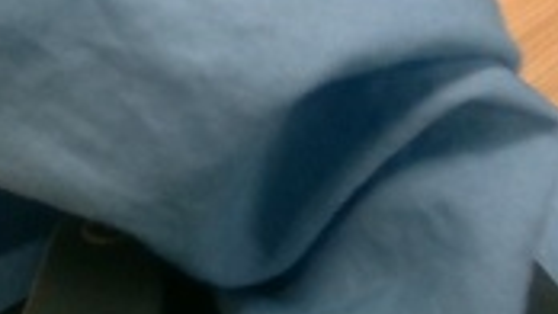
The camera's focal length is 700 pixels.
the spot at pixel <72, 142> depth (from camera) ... 7 cm.
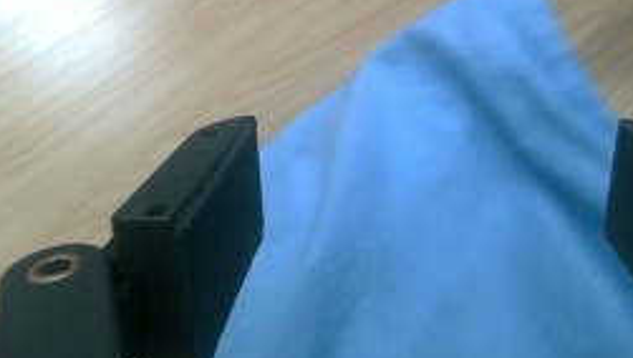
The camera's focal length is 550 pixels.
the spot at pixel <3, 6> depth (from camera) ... 33 cm.
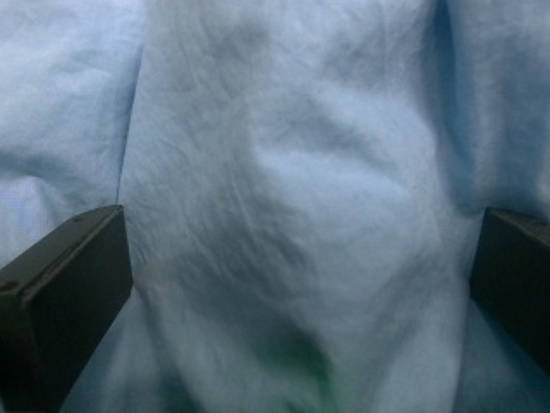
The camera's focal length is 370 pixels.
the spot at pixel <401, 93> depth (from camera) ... 7 cm.
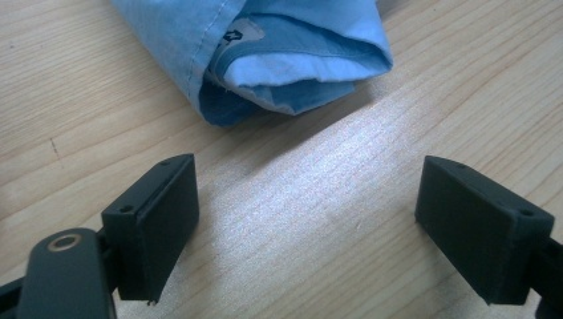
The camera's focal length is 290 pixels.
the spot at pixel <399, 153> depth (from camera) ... 12 cm.
